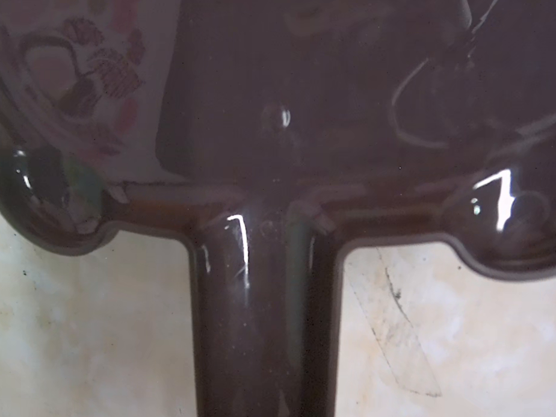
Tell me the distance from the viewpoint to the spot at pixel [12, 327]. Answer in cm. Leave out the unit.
15.6
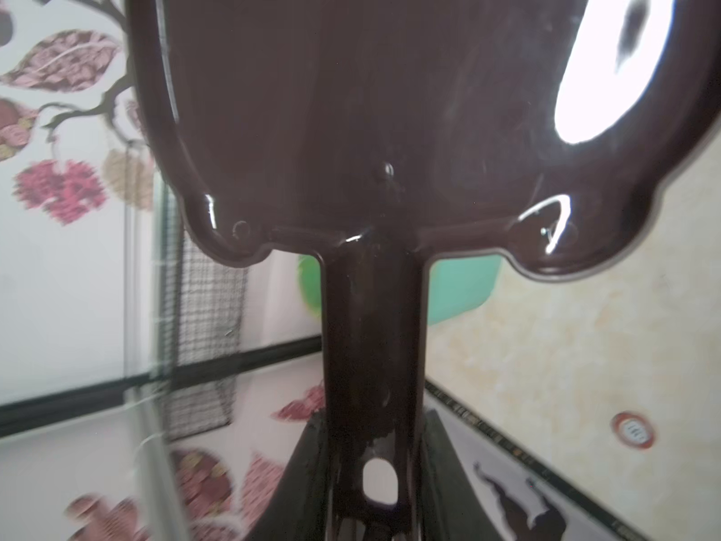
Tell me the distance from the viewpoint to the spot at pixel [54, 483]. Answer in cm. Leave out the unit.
37.6
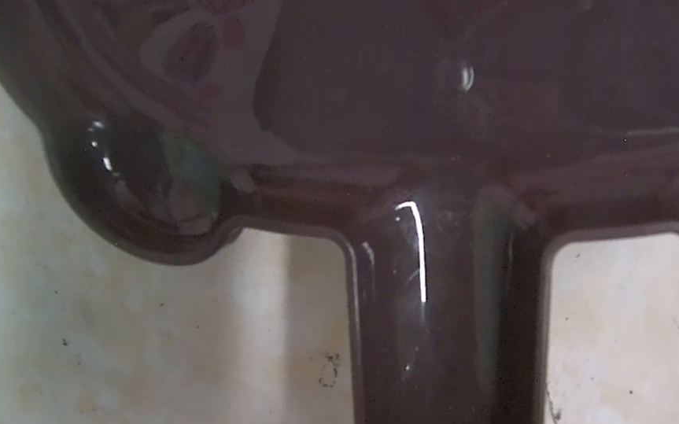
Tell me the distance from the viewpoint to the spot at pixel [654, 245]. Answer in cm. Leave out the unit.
10.7
